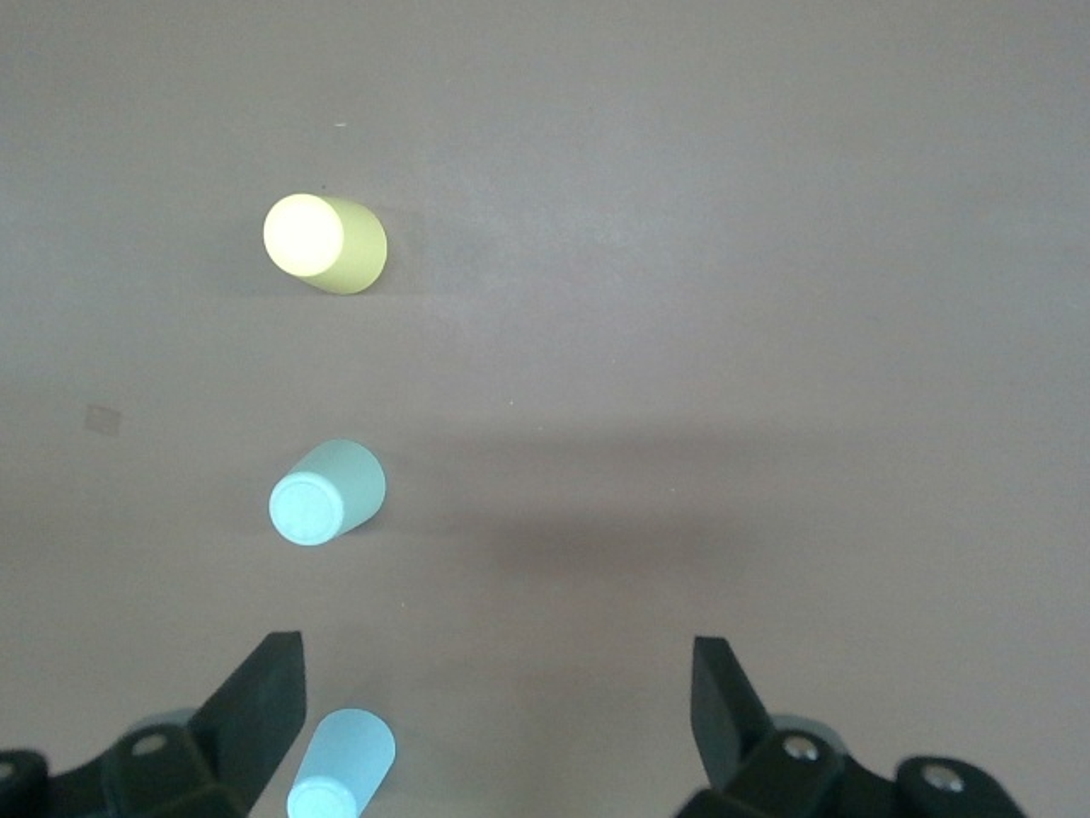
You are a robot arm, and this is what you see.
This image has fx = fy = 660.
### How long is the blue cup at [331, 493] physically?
That's around 0.097 meters.

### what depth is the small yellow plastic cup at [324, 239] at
0.441 meters.

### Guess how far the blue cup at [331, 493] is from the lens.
0.480 meters from the camera.

